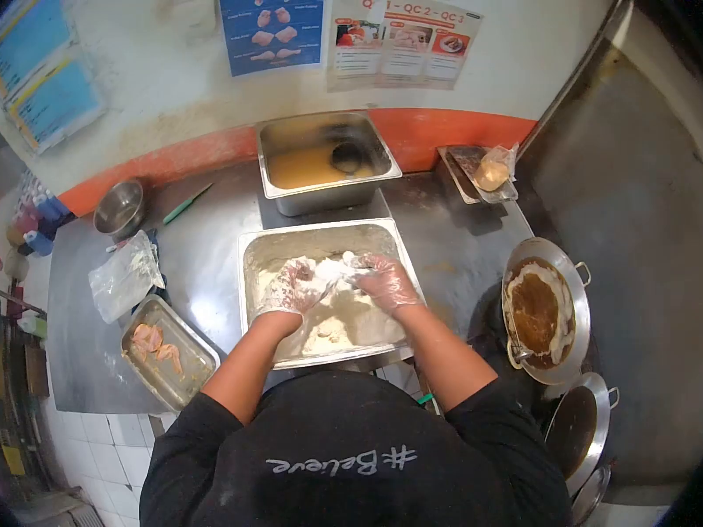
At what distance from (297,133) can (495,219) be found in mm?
883

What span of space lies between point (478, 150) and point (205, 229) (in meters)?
1.13

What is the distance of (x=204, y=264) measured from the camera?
2.060 ft

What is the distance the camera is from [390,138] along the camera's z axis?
3.075 ft

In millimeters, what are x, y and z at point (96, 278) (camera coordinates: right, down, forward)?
(-714, 49, 506)

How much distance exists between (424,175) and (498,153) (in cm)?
34.0

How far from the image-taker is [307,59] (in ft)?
1.63

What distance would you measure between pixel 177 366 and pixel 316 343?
0.35 metres

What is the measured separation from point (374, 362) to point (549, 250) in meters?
0.75

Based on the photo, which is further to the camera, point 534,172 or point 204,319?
point 534,172

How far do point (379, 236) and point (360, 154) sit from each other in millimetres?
295

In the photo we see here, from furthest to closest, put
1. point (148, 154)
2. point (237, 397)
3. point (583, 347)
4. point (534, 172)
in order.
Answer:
point (534, 172)
point (583, 347)
point (148, 154)
point (237, 397)

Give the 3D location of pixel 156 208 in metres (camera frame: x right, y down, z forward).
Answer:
(-0.616, -0.171, 0.679)

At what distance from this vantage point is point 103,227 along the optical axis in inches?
22.78

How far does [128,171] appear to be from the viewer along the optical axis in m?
0.57

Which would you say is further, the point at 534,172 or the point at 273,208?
the point at 534,172

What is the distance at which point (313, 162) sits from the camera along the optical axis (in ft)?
2.44

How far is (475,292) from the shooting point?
0.96 m

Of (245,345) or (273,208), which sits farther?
(273,208)

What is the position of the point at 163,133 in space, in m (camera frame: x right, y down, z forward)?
(-0.497, -0.344, 0.530)

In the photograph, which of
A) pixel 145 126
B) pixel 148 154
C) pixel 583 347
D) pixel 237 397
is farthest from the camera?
pixel 583 347

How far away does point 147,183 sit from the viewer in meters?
0.64

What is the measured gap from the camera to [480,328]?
88.3 centimetres
